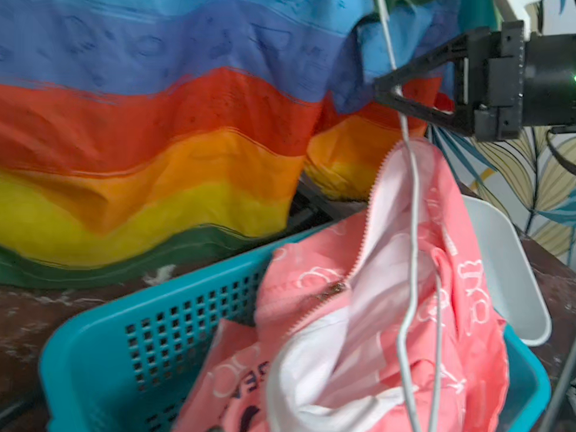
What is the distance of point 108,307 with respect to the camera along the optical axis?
331 mm

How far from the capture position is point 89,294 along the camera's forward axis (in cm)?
45.6

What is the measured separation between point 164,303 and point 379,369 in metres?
0.179

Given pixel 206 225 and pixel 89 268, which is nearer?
pixel 89 268

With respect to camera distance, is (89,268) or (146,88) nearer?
(146,88)

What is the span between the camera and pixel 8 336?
42.0cm

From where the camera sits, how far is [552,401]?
1.431 ft

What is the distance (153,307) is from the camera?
340 mm

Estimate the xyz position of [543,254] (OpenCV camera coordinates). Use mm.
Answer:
(461, 66, 626)

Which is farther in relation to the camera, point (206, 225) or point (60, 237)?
point (206, 225)

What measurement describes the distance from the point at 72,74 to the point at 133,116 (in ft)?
0.124

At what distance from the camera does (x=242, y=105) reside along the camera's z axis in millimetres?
356

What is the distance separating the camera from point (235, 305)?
40.1 cm

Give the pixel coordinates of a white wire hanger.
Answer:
(415, 304)

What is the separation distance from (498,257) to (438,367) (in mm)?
382

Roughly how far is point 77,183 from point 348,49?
21.4 centimetres

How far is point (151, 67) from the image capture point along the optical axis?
0.949 feet

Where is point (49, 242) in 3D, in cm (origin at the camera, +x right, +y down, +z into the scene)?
(-18.0, 2.0, 37.3)
